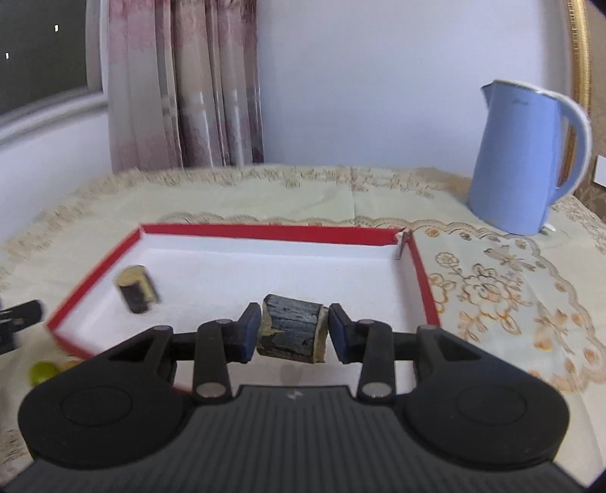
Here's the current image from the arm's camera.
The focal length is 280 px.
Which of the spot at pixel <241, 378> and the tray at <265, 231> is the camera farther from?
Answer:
the tray at <265, 231>
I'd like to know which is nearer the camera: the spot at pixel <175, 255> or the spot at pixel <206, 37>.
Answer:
the spot at pixel <175, 255>
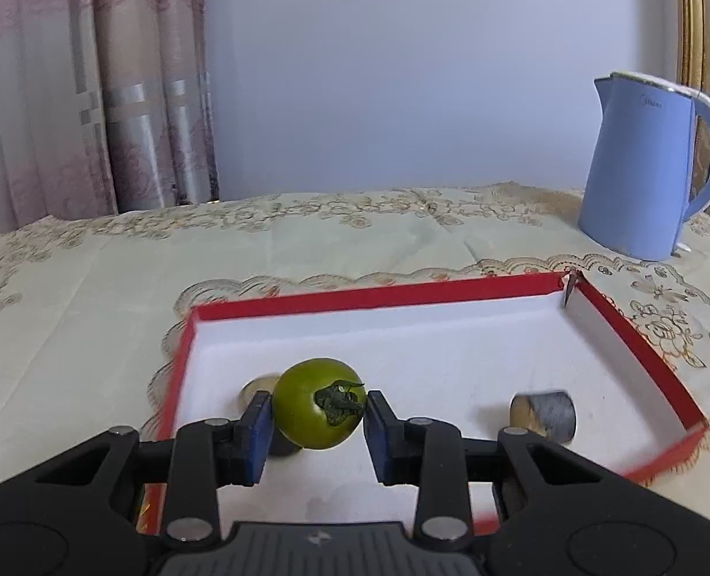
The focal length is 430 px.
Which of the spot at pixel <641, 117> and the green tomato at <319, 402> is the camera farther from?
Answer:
the spot at pixel <641, 117>
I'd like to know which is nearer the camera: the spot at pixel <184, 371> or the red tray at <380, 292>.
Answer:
the spot at pixel <184, 371>
